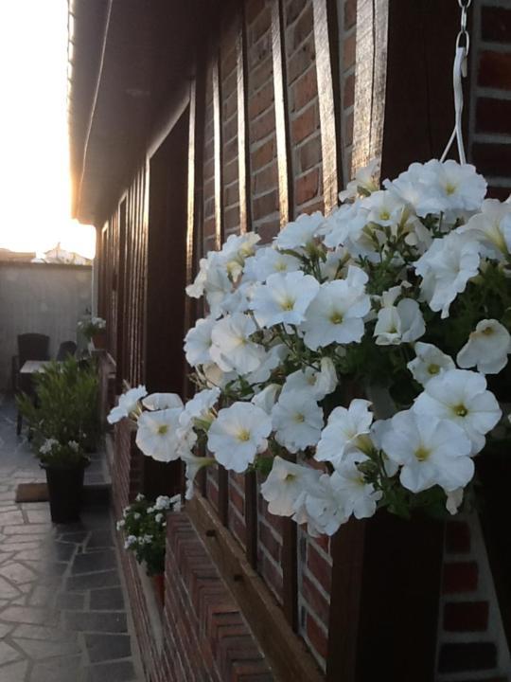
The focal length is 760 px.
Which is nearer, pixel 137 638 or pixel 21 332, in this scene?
pixel 137 638

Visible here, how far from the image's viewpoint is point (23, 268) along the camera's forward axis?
601 inches

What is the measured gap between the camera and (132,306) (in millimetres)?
6277

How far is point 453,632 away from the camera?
1.47 m

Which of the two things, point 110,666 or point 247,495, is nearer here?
point 247,495

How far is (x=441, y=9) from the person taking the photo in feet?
4.52

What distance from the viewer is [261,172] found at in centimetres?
232

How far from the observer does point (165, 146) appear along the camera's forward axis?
15.7 ft

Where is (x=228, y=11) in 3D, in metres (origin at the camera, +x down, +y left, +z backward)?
(-1.22, 0.10, -2.79)

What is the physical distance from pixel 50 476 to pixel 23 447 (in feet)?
10.3

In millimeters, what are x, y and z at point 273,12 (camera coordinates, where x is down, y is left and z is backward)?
(-932, -52, -2150)

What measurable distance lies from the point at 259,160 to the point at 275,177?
19 centimetres

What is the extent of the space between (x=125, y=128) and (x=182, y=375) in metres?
1.70

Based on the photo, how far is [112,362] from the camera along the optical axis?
30.7 feet

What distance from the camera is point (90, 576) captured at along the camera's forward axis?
5.43 meters

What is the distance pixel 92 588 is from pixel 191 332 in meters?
4.52

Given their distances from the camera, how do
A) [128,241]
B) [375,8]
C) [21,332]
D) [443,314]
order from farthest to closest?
[21,332]
[128,241]
[375,8]
[443,314]

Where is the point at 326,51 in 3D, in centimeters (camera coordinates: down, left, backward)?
(-66, -16, -174)

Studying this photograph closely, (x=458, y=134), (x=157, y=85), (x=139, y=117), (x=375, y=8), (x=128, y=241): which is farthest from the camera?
(x=128, y=241)

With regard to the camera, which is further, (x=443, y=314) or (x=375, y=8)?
(x=375, y=8)

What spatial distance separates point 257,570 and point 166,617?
1.17 metres

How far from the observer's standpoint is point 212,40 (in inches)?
119

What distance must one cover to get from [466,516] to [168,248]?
3.96 meters
